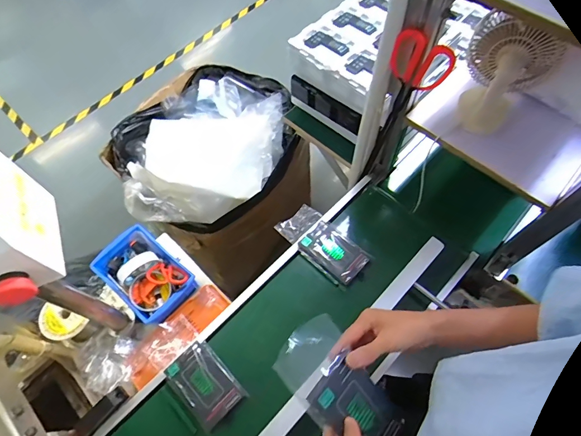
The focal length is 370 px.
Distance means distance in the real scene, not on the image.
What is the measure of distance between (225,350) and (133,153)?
2.714 feet

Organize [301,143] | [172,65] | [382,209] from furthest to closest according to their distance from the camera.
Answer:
[172,65]
[301,143]
[382,209]

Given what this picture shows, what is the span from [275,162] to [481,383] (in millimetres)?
920

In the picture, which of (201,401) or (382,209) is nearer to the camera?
(201,401)

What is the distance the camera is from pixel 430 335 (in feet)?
1.49

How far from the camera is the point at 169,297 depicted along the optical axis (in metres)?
0.79

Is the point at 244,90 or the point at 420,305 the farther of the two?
the point at 244,90

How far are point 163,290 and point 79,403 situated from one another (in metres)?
0.26

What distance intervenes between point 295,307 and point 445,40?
2.327 ft

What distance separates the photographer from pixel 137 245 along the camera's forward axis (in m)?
0.84

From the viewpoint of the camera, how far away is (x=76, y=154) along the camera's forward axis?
204.5 cm

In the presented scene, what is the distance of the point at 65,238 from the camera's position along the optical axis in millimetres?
2179

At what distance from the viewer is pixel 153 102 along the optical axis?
1264 mm

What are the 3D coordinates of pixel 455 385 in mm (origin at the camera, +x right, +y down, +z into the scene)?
(186, 190, 414)

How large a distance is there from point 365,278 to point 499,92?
40.7 cm

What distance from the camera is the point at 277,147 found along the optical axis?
1222mm

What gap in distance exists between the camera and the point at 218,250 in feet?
4.29

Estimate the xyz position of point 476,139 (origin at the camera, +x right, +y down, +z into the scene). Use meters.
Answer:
(0.363, -0.153, 0.716)

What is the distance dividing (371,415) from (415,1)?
556 mm

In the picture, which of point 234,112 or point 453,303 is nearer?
point 453,303

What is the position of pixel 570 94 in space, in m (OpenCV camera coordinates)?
(0.475, -0.210, 0.622)

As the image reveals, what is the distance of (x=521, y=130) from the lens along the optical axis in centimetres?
70.0

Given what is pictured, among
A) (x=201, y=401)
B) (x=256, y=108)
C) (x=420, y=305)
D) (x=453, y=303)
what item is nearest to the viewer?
(x=201, y=401)
